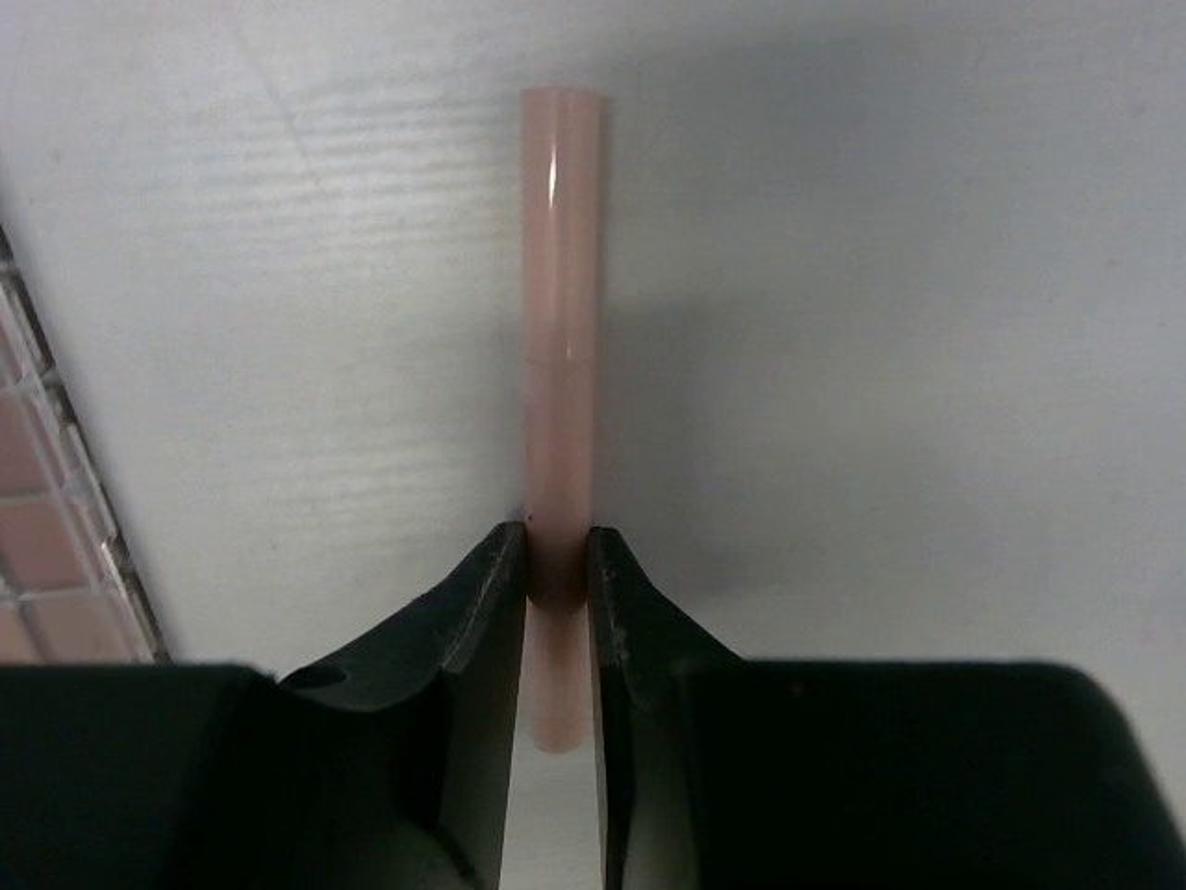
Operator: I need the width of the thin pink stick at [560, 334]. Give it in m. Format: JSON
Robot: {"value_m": 0.013}
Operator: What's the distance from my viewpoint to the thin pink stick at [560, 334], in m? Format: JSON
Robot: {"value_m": 0.128}
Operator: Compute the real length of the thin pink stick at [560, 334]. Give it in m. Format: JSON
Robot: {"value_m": 0.134}
